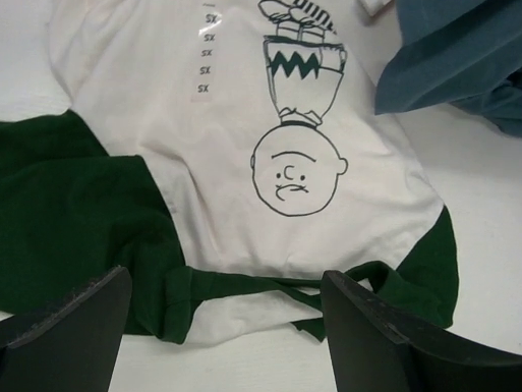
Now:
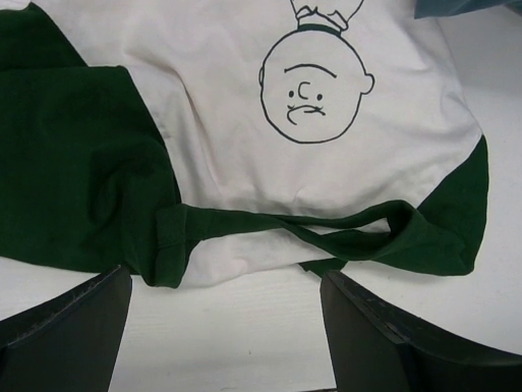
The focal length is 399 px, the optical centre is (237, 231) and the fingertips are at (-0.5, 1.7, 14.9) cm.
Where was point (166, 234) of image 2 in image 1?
[174, 291]
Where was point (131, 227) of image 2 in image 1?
[143, 288]
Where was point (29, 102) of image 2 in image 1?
[61, 185]
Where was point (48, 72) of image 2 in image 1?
[78, 161]
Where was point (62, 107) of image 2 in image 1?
[88, 188]
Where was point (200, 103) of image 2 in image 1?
[202, 183]
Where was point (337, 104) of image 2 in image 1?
[318, 183]
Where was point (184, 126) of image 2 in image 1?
[189, 203]
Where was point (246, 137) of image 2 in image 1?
[242, 211]
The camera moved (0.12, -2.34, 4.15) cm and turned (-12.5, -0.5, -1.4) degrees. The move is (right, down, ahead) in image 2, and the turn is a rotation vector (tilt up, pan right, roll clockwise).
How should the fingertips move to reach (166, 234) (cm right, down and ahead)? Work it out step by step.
In image 1: (174, 291)
Lens distortion: small
Without the rotation = (174, 291) rotated by (12.5, 0.5, 1.4) degrees = (178, 202)
Shift in y = 202 - 234 = -32 px
Pixels from centre = 202 - 231 = -29 px
Depth = (focal length · move down - pixels from centre · move ahead) / shift = (399 · (-2.34) - (-29) · 4.15) / (-32) = (-933.66 - (-120.35)) / (-32) = -813.31 / (-32) = 25.4 cm
Right of the camera = (x - centre x) · depth / focal length = (166 - 237) · 25.4 / 399 = -4.5 cm
Down from the camera = (y - centre y) · depth / focal length = (234 - 231) · 25.4 / 399 = 0.2 cm
Offset = (right, down, depth) - fingertips = (-4.5, 0.2, 25.4) - (-0.5, 1.7, 14.9) = (-4.0, -1.5, 10.5) cm
Would the fingertips close on that exact spot? no
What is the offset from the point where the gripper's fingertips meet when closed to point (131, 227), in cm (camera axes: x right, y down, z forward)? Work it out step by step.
In image 1: (143, 288)
Lens distortion: small
Without the rotation = (143, 288) rotated by (12.5, 0.5, 1.4) degrees = (147, 198)
Shift in y = 198 - 227 = -29 px
Pixels from centre = 198 - 231 = -33 px
Depth = (focal length · move down - pixels from centre · move ahead) / shift = (399 · (-2.34) - (-33) · 4.15) / (-29) = (-933.66 - (-136.95)) / (-29) = -796.71 / (-29) = 27.5 cm
Right of the camera = (x - centre x) · depth / focal length = (131 - 237) · 27.5 / 399 = -7.3 cm
Down from the camera = (y - centre y) · depth / focal length = (227 - 231) · 27.5 / 399 = -0.3 cm
Offset = (right, down, depth) - fingertips = (-7.3, -0.3, 27.5) - (-0.5, 1.7, 14.9) = (-6.8, -2.0, 12.6) cm
Would the fingertips close on that exact spot? no
